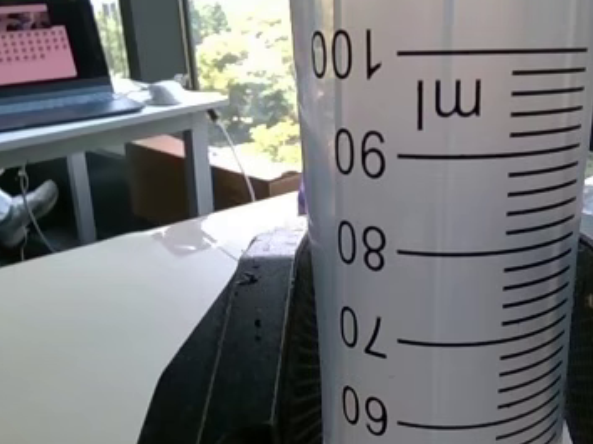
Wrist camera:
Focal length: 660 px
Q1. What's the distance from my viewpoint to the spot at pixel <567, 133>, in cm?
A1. about 6.6 centimetres

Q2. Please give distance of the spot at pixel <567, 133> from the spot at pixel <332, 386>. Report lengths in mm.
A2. about 41 millimetres

